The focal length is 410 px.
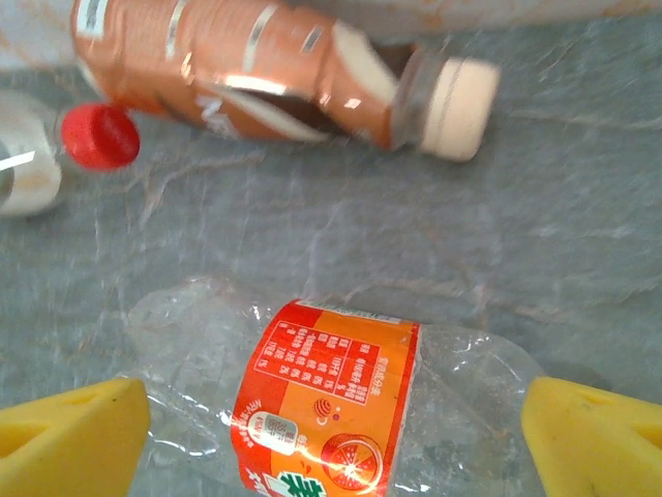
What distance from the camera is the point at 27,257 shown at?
23.9 cm

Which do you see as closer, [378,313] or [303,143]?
[378,313]

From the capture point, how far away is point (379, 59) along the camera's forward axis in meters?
0.135

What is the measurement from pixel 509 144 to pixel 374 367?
9.9cm

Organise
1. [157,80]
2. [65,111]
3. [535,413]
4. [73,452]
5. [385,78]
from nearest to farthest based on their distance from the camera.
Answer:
1. [73,452]
2. [535,413]
3. [385,78]
4. [157,80]
5. [65,111]

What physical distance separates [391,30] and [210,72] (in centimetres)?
8.5

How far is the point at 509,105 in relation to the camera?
153 millimetres

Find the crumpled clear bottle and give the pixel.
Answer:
(331,413)

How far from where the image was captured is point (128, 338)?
19.9 cm

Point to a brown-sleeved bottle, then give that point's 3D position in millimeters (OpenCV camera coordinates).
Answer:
(259,72), at (-26, -59, 139)

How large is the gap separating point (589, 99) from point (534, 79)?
0.82 inches

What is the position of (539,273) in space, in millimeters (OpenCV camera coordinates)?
(70, 10, 139)

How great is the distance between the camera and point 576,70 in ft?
0.482

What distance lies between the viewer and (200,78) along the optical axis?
146mm

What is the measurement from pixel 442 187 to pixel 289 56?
0.241 feet

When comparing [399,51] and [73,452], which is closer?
[73,452]

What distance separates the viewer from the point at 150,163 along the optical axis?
216mm

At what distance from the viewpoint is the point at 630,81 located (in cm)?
14.0

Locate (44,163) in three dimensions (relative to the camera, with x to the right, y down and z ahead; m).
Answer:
(-0.161, -0.045, 0.222)
